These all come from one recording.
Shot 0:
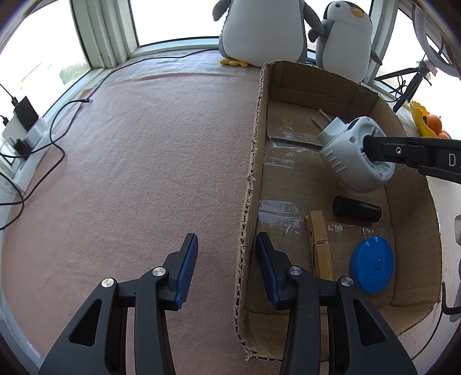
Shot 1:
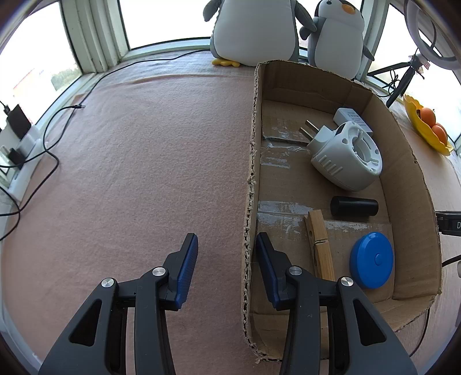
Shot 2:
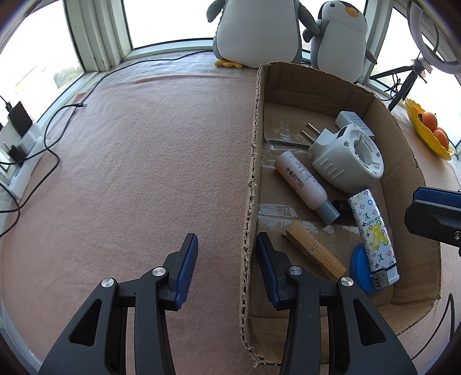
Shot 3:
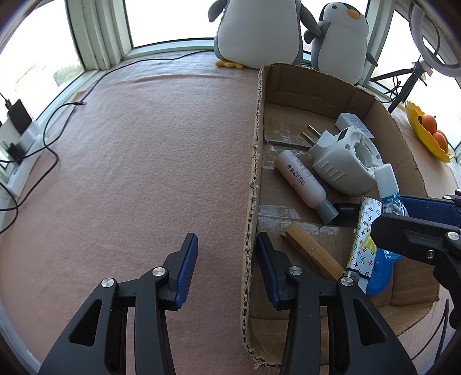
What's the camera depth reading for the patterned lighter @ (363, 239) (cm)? approximately 10.2 centimetres
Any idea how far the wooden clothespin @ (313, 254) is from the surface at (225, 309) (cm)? approximately 7.3 centimetres
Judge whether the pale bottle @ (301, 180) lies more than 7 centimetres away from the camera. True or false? true
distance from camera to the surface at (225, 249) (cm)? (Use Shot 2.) approximately 13.0 centimetres
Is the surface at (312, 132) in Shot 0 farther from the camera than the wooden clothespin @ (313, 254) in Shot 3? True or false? true
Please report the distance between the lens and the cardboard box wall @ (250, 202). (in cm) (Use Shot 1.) approximately 8.2 centimetres
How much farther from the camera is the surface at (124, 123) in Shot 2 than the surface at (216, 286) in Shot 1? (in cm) 8.4 centimetres
